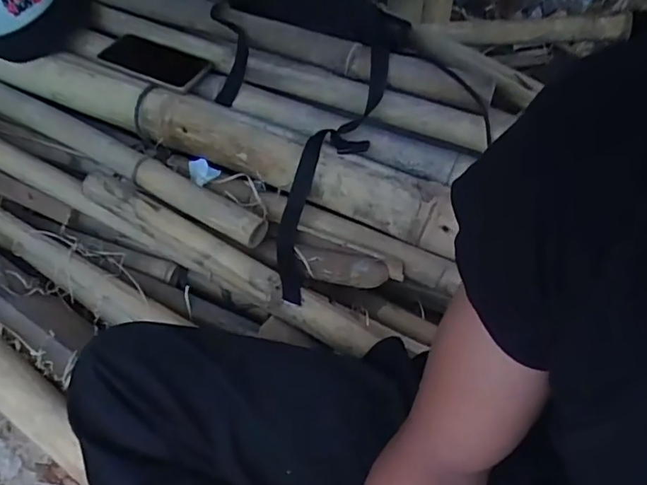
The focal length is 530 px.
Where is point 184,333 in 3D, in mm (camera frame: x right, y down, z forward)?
(-127, 83, 488)

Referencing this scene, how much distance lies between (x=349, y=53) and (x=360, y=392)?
41.9 cm

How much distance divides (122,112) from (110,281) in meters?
0.277

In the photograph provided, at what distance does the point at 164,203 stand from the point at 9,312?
8.66 inches

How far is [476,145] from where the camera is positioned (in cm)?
68.4

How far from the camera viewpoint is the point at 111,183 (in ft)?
2.205

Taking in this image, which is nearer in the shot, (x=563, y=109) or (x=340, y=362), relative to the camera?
(x=563, y=109)

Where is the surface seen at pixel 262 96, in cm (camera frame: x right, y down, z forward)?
(-8.7, -20.9, 76.3)

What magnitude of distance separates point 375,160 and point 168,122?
0.300 m

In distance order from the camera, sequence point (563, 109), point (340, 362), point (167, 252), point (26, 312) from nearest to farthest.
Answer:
point (563, 109) → point (340, 362) → point (26, 312) → point (167, 252)

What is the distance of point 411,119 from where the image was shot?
26.79 inches

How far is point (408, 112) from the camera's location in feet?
2.210

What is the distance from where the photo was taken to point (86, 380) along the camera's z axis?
1.473 ft

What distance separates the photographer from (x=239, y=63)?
77.4 cm

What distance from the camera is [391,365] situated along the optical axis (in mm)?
528

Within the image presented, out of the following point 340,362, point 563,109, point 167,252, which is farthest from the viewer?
point 167,252

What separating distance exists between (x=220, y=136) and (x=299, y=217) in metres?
0.156

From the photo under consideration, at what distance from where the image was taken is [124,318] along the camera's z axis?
0.704m

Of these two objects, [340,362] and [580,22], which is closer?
[340,362]

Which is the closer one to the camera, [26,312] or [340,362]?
[340,362]

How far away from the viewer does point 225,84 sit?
745 millimetres

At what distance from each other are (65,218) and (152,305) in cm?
21.7

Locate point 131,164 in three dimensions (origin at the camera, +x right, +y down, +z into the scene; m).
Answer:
(-0.257, -0.104, 0.711)
